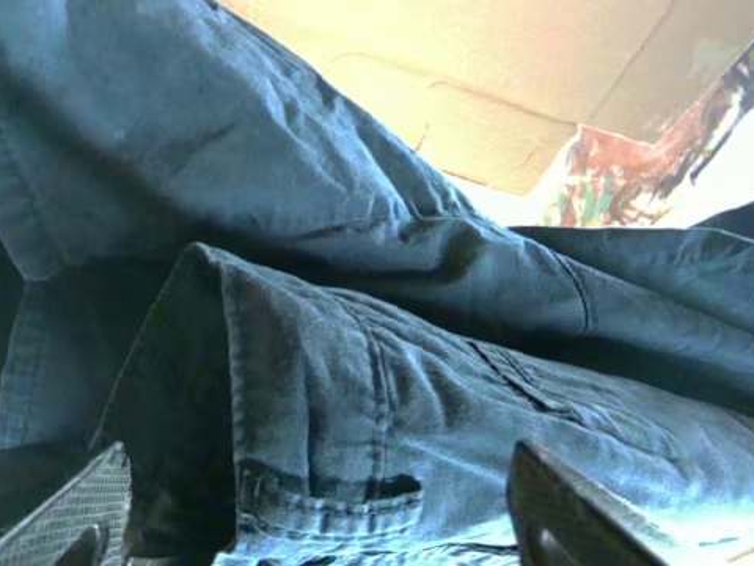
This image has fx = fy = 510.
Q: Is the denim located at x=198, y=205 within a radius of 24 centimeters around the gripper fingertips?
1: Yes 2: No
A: 1: Yes
